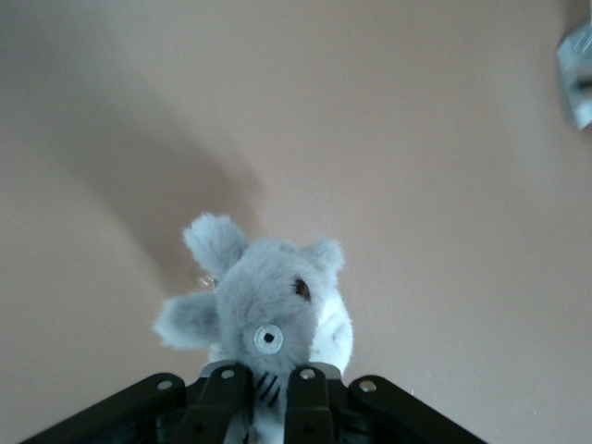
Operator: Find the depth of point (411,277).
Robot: 0.318 m
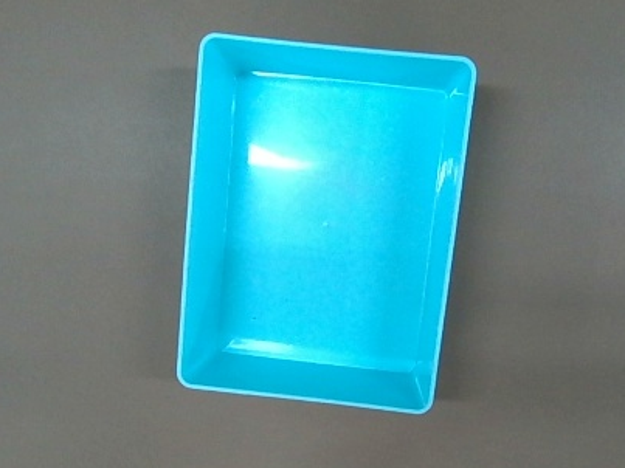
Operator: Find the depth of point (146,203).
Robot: 0.658 m
